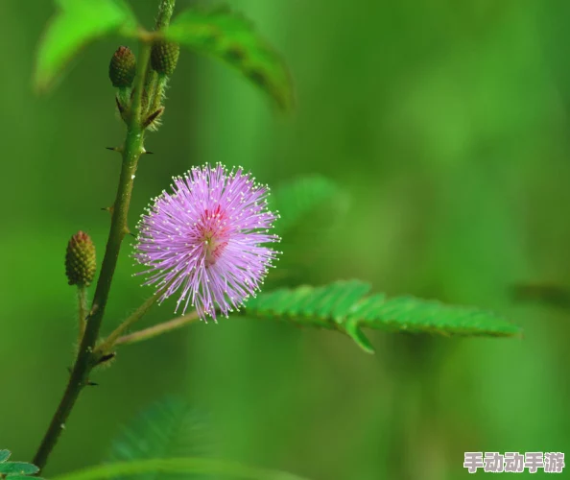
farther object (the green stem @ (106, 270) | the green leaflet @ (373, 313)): green leaflet
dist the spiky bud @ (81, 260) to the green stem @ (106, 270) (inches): 0.5
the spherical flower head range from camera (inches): 5.7
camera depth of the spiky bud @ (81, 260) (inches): 5.2
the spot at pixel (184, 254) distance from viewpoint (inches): 5.6
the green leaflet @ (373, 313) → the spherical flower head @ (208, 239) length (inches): 1.0
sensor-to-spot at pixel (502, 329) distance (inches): 5.5
